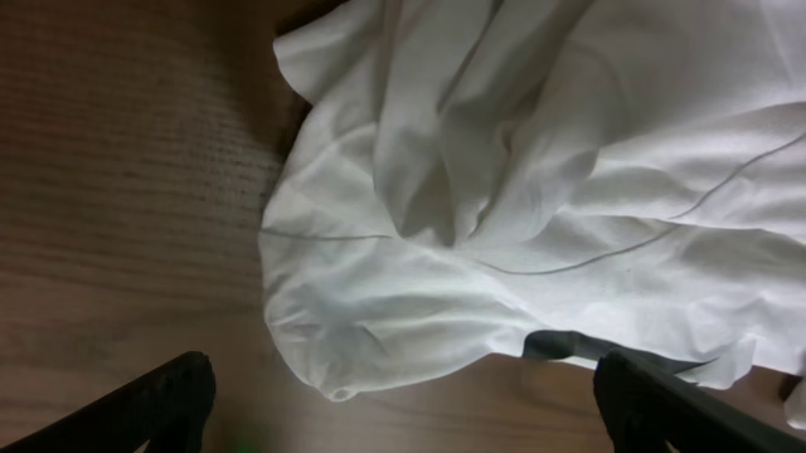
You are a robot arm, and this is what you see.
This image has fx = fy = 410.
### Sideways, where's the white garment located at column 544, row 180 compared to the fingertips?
right: 2.8 cm

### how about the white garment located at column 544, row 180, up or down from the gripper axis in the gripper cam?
up

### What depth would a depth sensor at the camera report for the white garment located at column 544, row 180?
7.9 cm

